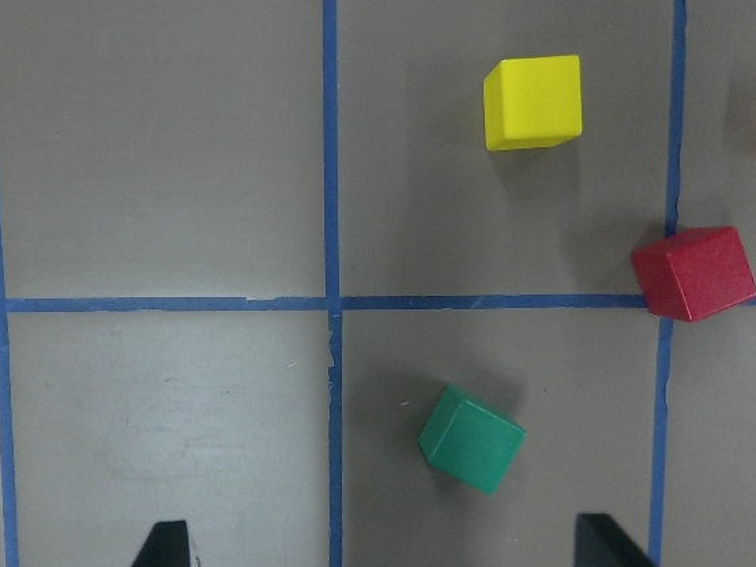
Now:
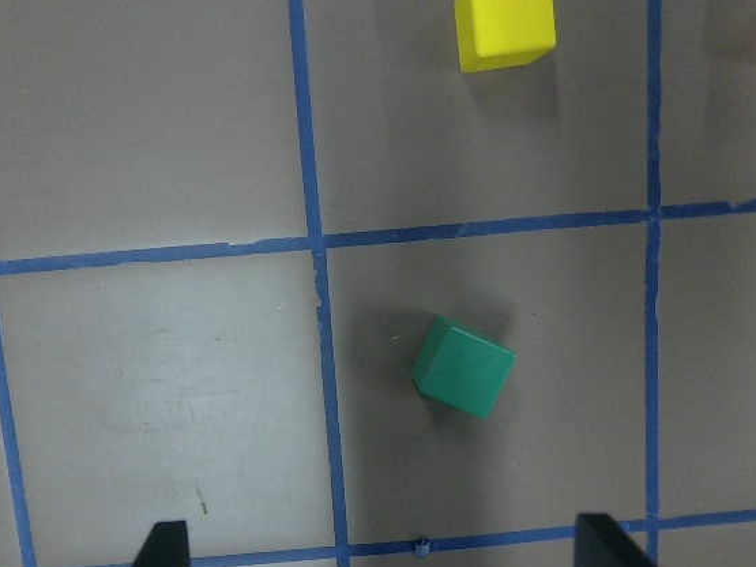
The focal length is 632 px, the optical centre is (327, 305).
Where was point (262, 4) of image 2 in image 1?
[298, 71]
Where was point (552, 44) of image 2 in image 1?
[577, 132]
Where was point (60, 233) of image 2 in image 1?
[80, 276]
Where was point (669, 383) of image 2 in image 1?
[675, 470]
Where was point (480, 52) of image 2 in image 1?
[506, 134]
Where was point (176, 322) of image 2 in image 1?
[187, 372]
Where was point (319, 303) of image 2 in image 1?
[331, 363]
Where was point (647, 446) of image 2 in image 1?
[651, 532]
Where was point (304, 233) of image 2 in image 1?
[322, 294]
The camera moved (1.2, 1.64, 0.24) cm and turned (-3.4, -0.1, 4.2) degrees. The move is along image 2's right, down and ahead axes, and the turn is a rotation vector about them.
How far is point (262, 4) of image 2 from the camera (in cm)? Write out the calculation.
Match in image 1: (298, 71)
Lens distortion: small
Corrected for the turn = (298, 71) rotated by (3.4, 0.1, -4.2) degrees = (280, 30)
Parallax in y = 30 - 4 = 26 px
Pixels from centre = 30 - 305 = -275 px
Depth = (focal length * move down - pixels from centre * move ahead) / parallax = (632 * 1.64 - (-275) * 0.24) / 26 = (1036.48 - (-66)) / 26 = 1102.48 / 26 = 42.4 cm
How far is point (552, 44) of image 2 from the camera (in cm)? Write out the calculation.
Match in image 1: (577, 132)
Lens distortion: small
Corrected for the turn = (577, 132) rotated by (3.4, 0.1, -4.2) degrees = (568, 72)
Parallax in y = 72 - 44 = 28 px
Pixels from centre = 72 - 305 = -233 px
Depth = (focal length * move down - pixels from centre * move ahead) / parallax = (632 * 1.64 - (-233) * 0.24) / 28 = (1036.48 - (-55.92)) / 28 = 1092.4 / 28 = 39.0 cm
